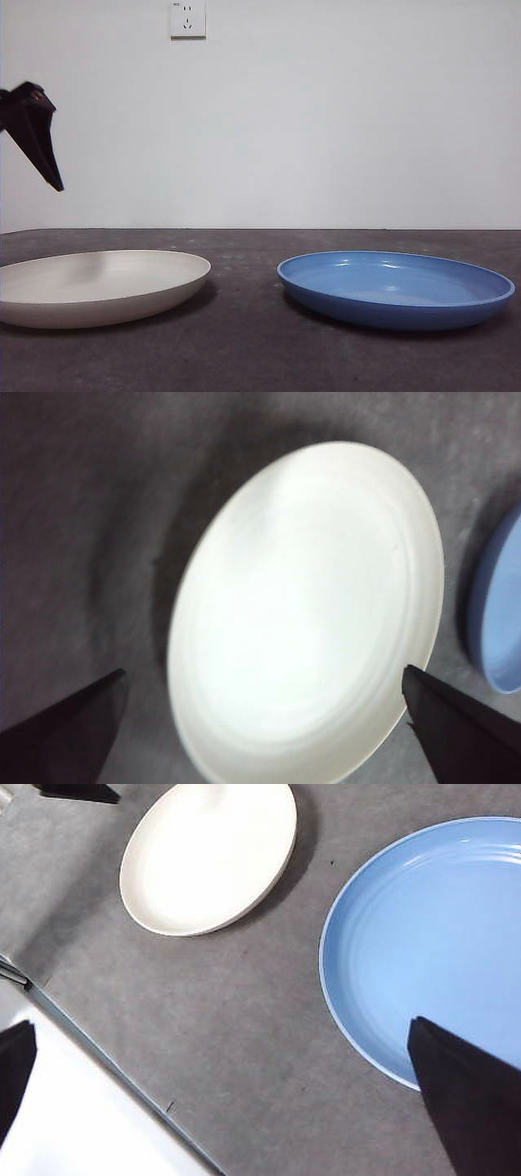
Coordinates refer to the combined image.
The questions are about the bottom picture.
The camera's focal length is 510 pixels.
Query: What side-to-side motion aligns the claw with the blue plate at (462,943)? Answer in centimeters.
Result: 16.5 right
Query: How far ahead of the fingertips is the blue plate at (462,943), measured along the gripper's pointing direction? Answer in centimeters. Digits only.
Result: 21.8
